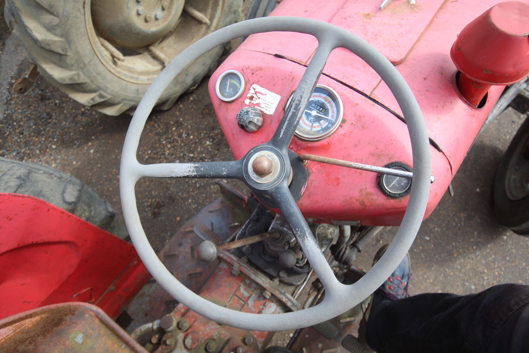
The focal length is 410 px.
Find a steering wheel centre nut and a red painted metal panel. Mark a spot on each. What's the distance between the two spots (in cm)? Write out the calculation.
Steering wheel centre nut: pixel (264, 166), depth ≈ 53.2 cm
Red painted metal panel: pixel (344, 143), depth ≈ 65.1 cm
Gap across the image ≈ 13.2 cm
Depth gap = 65.1 − 53.2 = 11.9 cm
Distance = √(gap across the image² + depth gap²) = √(13.2² + 11.9²) = 17.8 cm
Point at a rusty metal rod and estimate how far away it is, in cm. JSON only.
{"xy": [359, 166], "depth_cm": 56.5}
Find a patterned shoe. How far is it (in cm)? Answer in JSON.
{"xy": [388, 289], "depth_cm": 96.7}
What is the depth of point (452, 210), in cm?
115.9
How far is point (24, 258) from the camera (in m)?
0.669
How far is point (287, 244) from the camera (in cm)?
78.5
